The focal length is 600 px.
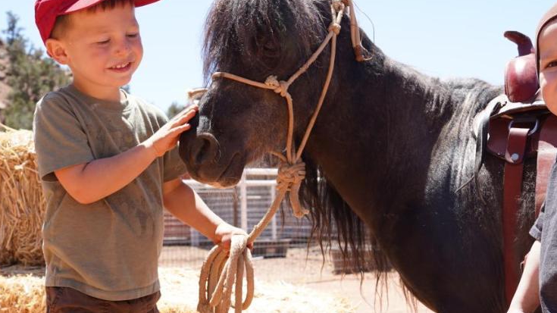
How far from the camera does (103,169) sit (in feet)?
5.88

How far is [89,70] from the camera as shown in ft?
6.26

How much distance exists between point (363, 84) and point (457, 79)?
0.46 metres

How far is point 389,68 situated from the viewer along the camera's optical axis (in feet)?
7.90

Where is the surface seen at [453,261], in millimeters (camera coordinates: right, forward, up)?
(606, 2068, -365)

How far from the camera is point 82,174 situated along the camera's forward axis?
5.90ft

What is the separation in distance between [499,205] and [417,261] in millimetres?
342

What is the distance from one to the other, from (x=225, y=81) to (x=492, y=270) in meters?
1.14

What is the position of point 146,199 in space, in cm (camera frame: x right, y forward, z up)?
(-44, 200, -15)

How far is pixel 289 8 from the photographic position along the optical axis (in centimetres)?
220

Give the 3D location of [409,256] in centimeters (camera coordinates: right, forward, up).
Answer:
(48, 218, -37)

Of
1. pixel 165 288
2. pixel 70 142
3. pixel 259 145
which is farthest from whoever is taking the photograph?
pixel 165 288

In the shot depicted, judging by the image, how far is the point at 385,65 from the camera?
7.90 feet

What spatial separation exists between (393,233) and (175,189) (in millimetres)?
844

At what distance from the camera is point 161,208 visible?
2.08 m

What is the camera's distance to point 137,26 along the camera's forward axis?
201 cm

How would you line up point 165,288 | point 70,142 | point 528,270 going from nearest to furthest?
point 528,270 < point 70,142 < point 165,288

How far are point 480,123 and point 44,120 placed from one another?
1.49m

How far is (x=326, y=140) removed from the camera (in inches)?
93.2

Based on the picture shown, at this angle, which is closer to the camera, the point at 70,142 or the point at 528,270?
the point at 528,270

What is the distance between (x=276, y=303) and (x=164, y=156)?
1.76 meters

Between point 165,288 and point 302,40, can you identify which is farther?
point 165,288

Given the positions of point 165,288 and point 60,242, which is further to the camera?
point 165,288
